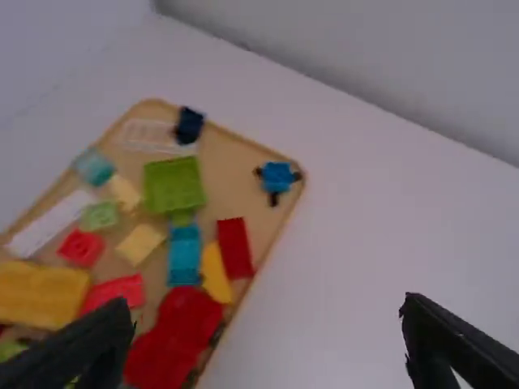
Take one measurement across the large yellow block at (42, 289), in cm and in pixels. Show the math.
Physical span ≈ 5.9 cm
Opposite edges: (37, 327), (46, 265)
Span in the image = √((46 - 37)² + (327 - 265)²) = 63 px
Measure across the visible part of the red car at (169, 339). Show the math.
Physical span ≈ 5.1 cm
Opposite edges: (152, 328), (199, 359)
Span in the image = √((199 - 152)² + (359 - 328)²) = 56 px
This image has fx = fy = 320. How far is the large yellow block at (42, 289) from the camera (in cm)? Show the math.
Depth = focal length × physical span / span in the image = 320 × 5.9 / 63 = 30.0 cm
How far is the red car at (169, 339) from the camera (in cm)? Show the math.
Depth = focal length × physical span / span in the image = 320 × 5.1 / 56 = 29.1 cm
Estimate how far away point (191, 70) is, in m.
0.498
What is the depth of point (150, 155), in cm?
41.3
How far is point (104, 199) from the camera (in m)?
0.377
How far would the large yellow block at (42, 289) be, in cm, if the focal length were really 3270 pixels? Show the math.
Depth = focal length × physical span / span in the image = 3270 × 5.9 / 63 = 306.2 cm
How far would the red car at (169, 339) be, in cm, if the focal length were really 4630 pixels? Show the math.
Depth = focal length × physical span / span in the image = 4630 × 5.1 / 56 = 421.7 cm
